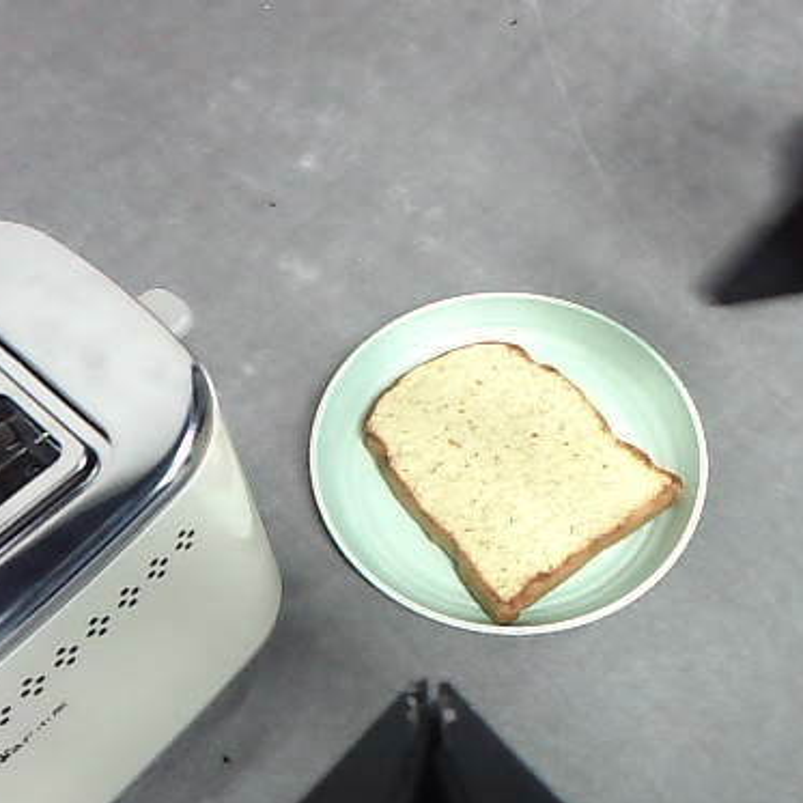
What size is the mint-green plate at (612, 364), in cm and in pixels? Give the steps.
Physical size: about 20.1 cm
Opposite edges: (311, 463), (707, 463)
Apparent size = 707 - 311 = 396 px
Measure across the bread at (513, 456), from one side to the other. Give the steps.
Physical size: about 11.0 cm
Opposite edges: (423, 526), (587, 401)
Apparent size = sqrt((587 - 423)^2 + (526 - 401)^2) = 206 px
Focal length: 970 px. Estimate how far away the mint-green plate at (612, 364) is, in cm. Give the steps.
Depth = focal length * physical size / apparent size = 970 * 20.1 / 396 = 49.2 cm
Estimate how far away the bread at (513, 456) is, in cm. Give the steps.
Depth = focal length * physical size / apparent size = 970 * 11.0 / 206 = 51.8 cm
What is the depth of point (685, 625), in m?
0.472
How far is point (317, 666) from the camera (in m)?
0.467
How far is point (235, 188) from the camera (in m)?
0.606
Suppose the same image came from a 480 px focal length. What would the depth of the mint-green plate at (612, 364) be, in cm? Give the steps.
Depth = focal length * physical size / apparent size = 480 * 20.1 / 396 = 24.4 cm
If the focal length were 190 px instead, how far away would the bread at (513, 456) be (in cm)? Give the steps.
Depth = focal length * physical size / apparent size = 190 * 11.0 / 206 = 10.1 cm
